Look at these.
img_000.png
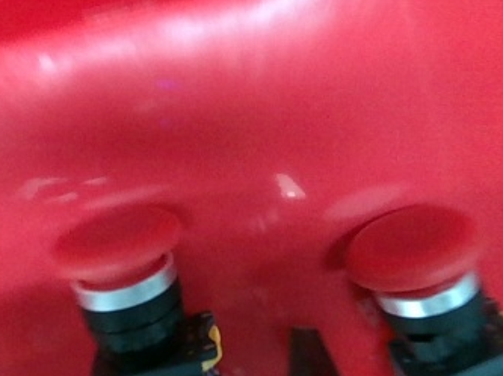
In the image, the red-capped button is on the right.
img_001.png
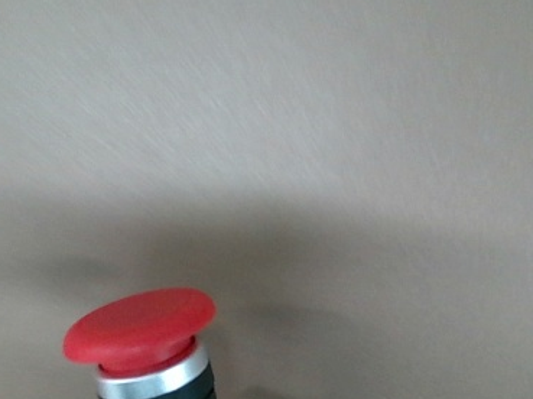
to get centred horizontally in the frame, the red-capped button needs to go right.
